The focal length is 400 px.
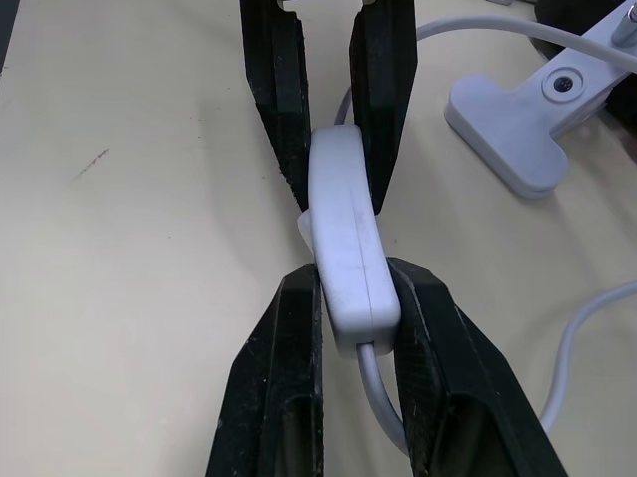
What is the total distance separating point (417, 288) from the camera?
0.253 feet

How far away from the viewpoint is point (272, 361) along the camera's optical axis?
0.219ft

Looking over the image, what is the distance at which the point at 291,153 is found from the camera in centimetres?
10.5

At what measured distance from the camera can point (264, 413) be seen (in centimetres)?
5.9

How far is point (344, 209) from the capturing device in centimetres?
9.4

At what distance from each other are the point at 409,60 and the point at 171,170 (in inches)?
4.41

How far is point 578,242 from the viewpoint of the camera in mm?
196

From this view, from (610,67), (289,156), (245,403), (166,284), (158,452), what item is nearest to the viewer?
(245,403)

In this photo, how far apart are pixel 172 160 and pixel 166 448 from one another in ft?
0.377

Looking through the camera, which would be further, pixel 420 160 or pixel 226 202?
pixel 420 160

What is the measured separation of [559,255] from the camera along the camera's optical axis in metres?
0.190

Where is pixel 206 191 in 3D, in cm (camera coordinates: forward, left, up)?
(17.1, 4.9, 2.0)

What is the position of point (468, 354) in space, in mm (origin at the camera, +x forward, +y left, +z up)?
(66, -25, -19)

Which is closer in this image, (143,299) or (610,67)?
(143,299)

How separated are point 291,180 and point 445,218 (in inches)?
4.14

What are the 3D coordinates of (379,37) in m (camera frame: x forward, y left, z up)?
(0.107, -0.017, 0.055)

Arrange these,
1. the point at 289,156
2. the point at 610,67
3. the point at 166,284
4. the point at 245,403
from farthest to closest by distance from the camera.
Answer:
the point at 610,67
the point at 166,284
the point at 289,156
the point at 245,403

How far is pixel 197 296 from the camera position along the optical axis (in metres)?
0.150

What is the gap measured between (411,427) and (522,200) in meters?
0.165

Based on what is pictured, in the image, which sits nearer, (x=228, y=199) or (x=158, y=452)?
(x=158, y=452)

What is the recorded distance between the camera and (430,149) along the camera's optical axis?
0.678 ft

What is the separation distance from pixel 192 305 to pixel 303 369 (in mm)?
95

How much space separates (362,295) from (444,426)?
28mm
